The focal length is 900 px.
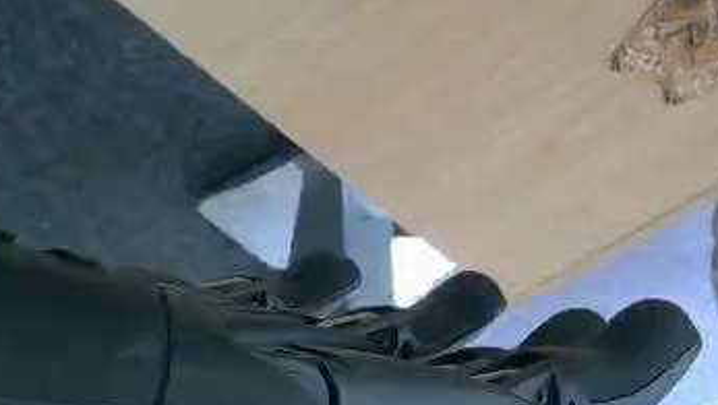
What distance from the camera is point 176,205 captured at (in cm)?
168.3

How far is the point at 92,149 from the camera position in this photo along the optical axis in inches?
59.96

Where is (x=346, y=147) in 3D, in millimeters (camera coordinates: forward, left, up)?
(454, 5, 29)

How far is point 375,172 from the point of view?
18.69 inches

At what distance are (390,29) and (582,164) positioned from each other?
0.17 m

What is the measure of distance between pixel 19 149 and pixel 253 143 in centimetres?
37.2

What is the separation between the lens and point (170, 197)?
65.35 inches

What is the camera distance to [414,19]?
0.40 meters

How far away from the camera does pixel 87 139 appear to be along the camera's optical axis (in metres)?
1.50

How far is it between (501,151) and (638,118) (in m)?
0.08

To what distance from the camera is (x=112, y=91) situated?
1.43m

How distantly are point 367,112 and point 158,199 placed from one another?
4.183ft

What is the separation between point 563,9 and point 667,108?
0.12 meters

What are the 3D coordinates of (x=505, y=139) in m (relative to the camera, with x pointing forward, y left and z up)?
(0.480, -0.080, 0.035)

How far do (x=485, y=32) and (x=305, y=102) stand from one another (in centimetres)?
9.1

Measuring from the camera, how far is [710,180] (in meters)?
0.56

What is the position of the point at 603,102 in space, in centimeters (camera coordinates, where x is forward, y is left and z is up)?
(47.3, -13.3, 5.5)

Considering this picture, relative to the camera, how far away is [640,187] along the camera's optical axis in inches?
21.66
